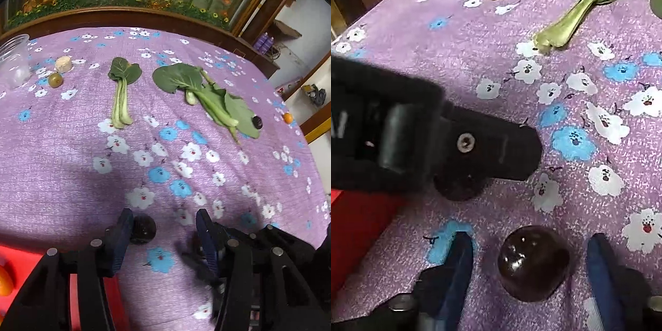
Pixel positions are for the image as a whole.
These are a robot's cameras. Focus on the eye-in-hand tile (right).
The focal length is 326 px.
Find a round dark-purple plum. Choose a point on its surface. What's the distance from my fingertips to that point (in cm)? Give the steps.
Where the fingertips would meet: pixel (529, 246), depth ≈ 12.9 cm
Round dark-purple plum: pixel (533, 263), depth ≈ 10.8 cm
Forward = object depth − fingertip depth = 10.8 − 12.9 = -2.1 cm
Right of the fingertips ≈ 0.1 cm
Down from the fingertips ≈ 0.0 cm
Straight-line distance = √(forward² + right² + down²) = √((-2.1)² + 0.1² + 0.0²) = 2.1 cm
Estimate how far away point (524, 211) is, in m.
0.146
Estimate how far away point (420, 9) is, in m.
0.360
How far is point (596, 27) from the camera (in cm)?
23.5
